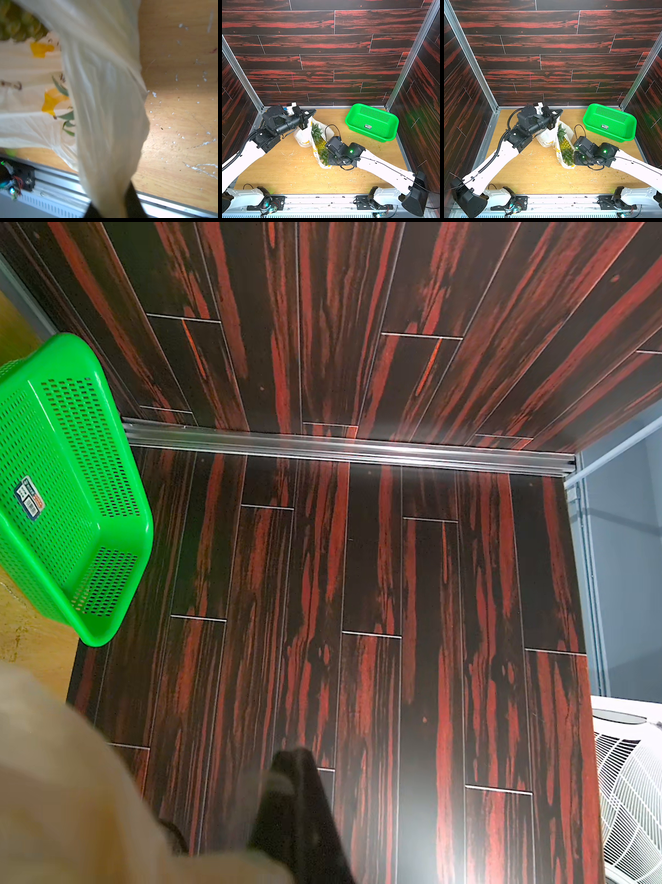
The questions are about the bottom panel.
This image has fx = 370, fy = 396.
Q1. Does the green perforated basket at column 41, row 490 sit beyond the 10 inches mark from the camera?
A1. Yes.

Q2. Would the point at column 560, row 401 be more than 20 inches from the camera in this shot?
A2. Yes.

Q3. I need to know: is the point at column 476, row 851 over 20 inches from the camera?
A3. Yes.

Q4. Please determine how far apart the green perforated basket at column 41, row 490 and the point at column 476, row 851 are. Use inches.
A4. 34.8

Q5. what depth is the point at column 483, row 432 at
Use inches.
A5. 30.1

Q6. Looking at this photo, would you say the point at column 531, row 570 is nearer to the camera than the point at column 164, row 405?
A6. No.

